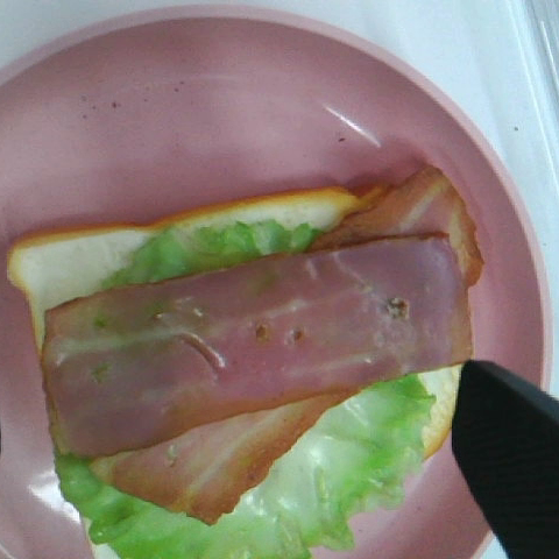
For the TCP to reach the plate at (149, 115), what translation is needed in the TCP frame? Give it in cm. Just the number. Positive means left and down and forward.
[2.2, -5.0, 7.5]
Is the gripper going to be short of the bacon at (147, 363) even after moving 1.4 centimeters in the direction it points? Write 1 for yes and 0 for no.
1
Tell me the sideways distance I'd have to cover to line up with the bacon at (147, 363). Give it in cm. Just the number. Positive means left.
2.1
